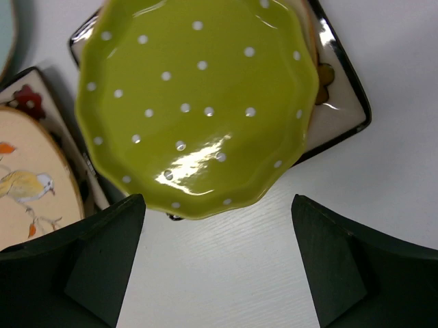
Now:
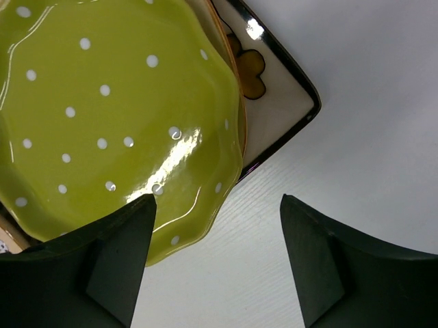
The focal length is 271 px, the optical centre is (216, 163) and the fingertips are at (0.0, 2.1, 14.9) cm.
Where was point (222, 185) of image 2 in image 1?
[282, 163]
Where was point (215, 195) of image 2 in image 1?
[274, 170]
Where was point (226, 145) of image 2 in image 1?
[292, 132]
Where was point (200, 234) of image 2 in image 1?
[251, 201]
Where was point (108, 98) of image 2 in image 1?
[203, 72]
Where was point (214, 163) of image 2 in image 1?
[277, 145]
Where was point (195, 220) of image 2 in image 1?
[248, 189]
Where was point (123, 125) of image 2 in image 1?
[208, 97]
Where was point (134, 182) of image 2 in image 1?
[202, 146]
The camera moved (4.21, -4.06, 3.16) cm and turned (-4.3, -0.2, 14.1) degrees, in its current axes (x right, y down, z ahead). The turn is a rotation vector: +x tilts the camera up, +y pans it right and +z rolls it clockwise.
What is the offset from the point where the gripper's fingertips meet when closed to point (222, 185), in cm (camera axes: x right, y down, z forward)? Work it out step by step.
In image 1: (282, 163)
Lens distortion: small
Without the rotation = (282, 163) rotated by (4.3, 0.2, -14.1) degrees = (279, 127)
Disparity in y = 127 - 185 = -58 px
Pixels from centre = 127 - 163 = -36 px
Depth = (focal length * move down - pixels from centre * move ahead) / disparity = (271 * (-4.06) - (-36) * 3.16) / (-58) = (-1100.26 - (-113.76)) / (-58) = -986.5 / (-58) = 17.0 cm
Right of the camera = (x - centre x) * depth / focal length = (222 - 216) * 17.0 / 271 = 0.4 cm
Down from the camera = (y - centre y) * depth / focal length = (185 - 163) * 17.0 / 271 = 1.4 cm
Offset = (right, down, depth) - fingertips = (0.4, 1.4, 17.0) - (0.0, 2.1, 14.9) = (0.4, -0.7, 2.1) cm
If I closed now, would that point be between the fingertips? no
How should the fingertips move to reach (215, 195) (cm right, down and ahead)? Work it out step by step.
In image 1: (274, 170)
Lens distortion: small
Without the rotation = (274, 170) rotated by (4.3, 0.2, -14.1) degrees = (273, 135)
Disparity in y = 135 - 195 = -60 px
Pixels from centre = 135 - 163 = -28 px
Depth = (focal length * move down - pixels from centre * move ahead) / disparity = (271 * (-4.06) - (-28) * 3.16) / (-60) = (-1100.26 - (-88.48)) / (-60) = -1011.78 / (-60) = 16.9 cm
Right of the camera = (x - centre x) * depth / focal length = (215 - 216) * 16.9 / 271 = -0.1 cm
Down from the camera = (y - centre y) * depth / focal length = (195 - 163) * 16.9 / 271 = 2.0 cm
Offset = (right, down, depth) - fingertips = (-0.1, 2.0, 16.9) - (0.0, 2.1, 14.9) = (-0.1, -0.1, 2.0) cm
If I closed now, would that point be between the fingertips? maybe
